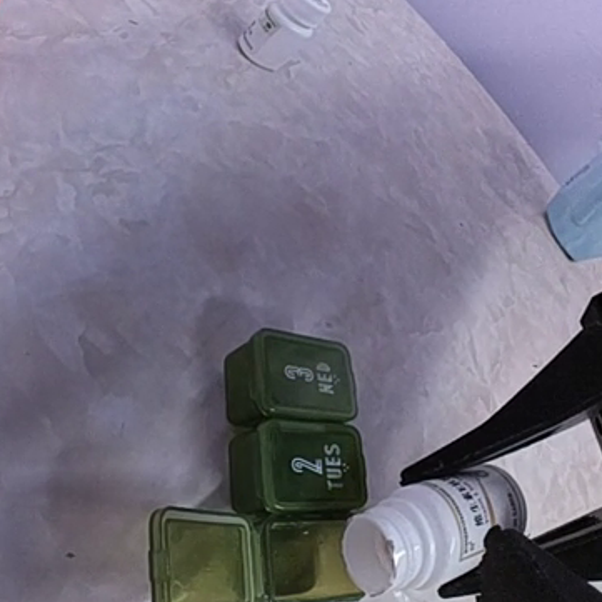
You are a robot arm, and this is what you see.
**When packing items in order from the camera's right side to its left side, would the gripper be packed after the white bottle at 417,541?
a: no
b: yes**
b

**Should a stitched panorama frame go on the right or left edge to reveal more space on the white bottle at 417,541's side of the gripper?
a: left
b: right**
b

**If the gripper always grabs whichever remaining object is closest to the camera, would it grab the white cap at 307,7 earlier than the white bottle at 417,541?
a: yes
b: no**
b

